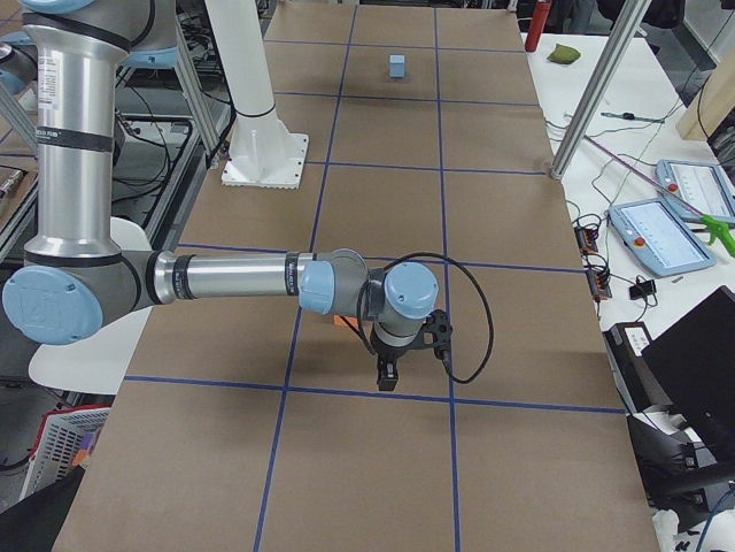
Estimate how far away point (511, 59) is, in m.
1.874
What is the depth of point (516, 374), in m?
1.044
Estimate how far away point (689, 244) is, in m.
1.395
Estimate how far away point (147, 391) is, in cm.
101.5
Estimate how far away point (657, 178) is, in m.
1.550
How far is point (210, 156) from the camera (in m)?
1.439
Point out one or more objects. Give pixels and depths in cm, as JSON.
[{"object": "white labelled black box", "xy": [626, 344], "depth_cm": 113.2}, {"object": "black laptop", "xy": [693, 361], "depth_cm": 86.7}, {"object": "green bean bag", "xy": [563, 54], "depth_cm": 203.6}, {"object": "red bottle", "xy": [539, 18], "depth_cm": 196.7}, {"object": "white perforated basket", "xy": [62, 431], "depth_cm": 164.2}, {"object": "green plastic grabber tool", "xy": [716, 227], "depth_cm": 132.9}]
